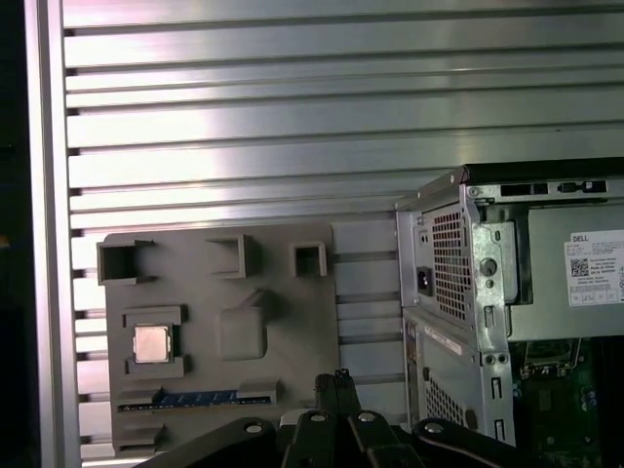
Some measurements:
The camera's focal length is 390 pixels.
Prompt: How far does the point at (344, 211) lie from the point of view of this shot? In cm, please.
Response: About 38cm from the camera.

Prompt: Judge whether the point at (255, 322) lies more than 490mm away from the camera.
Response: no

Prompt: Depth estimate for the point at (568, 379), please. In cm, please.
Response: Close to 36cm.

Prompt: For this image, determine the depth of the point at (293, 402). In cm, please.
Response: It's about 37cm away.

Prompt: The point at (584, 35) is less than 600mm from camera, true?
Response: yes

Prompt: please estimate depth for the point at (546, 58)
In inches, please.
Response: I'd estimate 15in.

